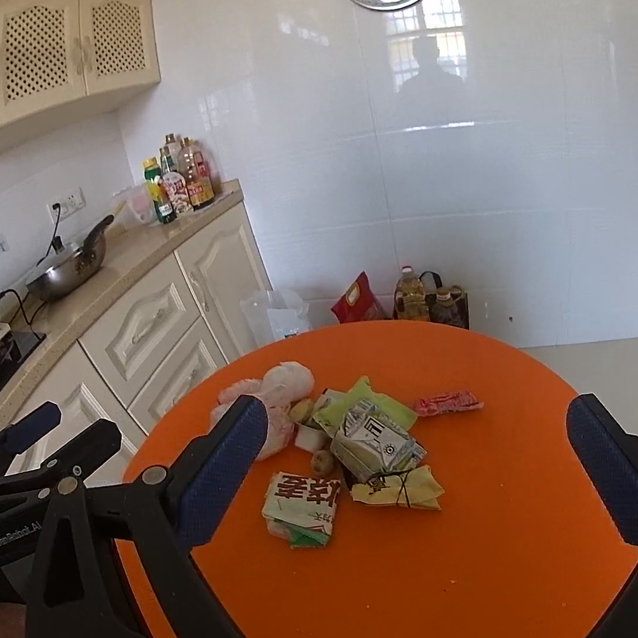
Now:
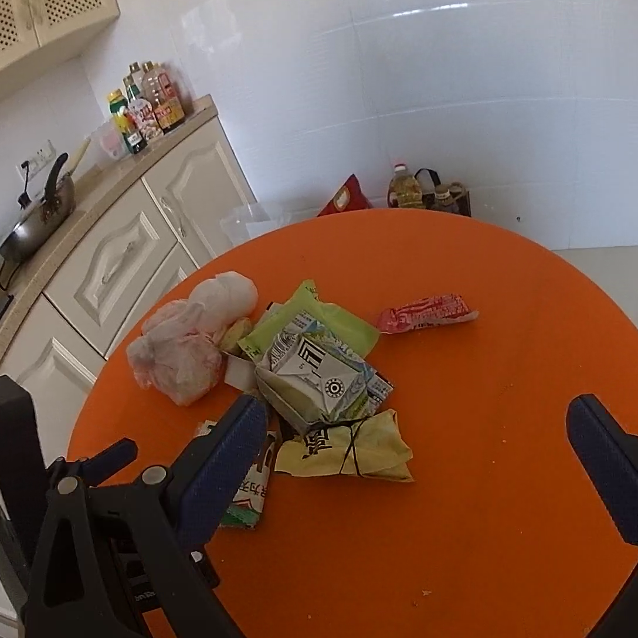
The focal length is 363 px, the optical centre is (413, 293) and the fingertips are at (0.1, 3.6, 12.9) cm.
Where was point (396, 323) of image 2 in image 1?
[426, 409]
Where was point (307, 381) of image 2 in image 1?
[370, 445]
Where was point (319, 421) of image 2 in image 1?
[379, 471]
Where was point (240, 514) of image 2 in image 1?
[315, 536]
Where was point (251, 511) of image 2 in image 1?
[324, 533]
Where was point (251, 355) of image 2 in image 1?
[323, 425]
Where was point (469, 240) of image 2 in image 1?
[475, 350]
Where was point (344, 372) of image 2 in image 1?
[397, 440]
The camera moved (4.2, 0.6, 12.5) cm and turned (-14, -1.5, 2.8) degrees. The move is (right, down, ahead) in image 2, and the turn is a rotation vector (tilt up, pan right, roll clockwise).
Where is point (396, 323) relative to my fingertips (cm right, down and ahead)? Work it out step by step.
Match in image 1: (426, 409)
Lens distortion: small
With the camera's turn undone = (426, 409) rotated by (14, 1.5, -2.8) degrees = (438, 316)
Parallax in x = 438 − 396 = 42 px
Pixels from centre = 438 − 413 = 25 px
Depth = (focal length × move right − pixels from centre × move ahead) / parallax = (363 × 4.2 − 25 × 12.5) / 42 = (1524.6 − 312.5) / 42 = 1212.1 / 42 = 28.9 cm
Right of the camera = (x − centre x) × depth / focal length = (396 − 413) × 28.9 / 363 = -1.4 cm
Down from the camera = (y − centre y) × depth / focal length = (323 − 293) × 28.9 / 363 = 2.4 cm
From the fingertips = (right, down, depth) − fingertips = (-1.4, 2.4, 28.9) − (0.1, 3.6, 12.9) = (-1.5, -1.2, 16.0) cm
Between the fingers? no
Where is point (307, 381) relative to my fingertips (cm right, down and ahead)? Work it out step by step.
Match in image 1: (370, 445)
Lens distortion: small
With the camera's turn undone = (370, 445) rotated by (14, 1.5, -2.8) degrees = (387, 350)
Parallax in x = 387 − 307 = 80 px
Pixels from centre = 387 − 413 = -26 px
Depth = (focal length × move right − pixels from centre × move ahead) / parallax = (363 × 4.2 − (-26) × 12.5) / 80 = (1524.6 − (-325)) / 80 = 1849.6 / 80 = 23.1 cm
Right of the camera ≈ -7.0 cm
Down from the camera ≈ 5.9 cm
From the fingertips = (right, down, depth) − fingertips = (-7.0, 5.9, 23.1) − (0.1, 3.6, 12.9) = (-7.1, 2.3, 10.2) cm
Between the fingers? no
